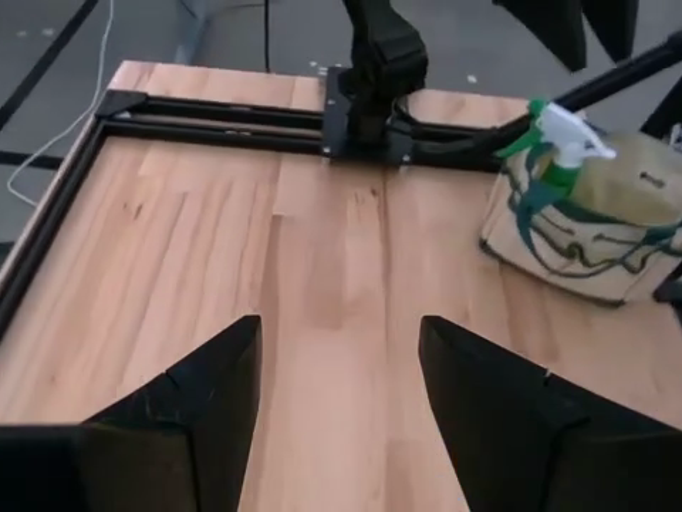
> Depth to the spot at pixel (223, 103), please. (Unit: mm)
approx. 662 millimetres
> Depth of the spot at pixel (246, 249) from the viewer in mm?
approx. 535 millimetres
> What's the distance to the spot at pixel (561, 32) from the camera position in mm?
approx. 332 millimetres
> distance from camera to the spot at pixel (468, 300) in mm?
approx. 532 millimetres
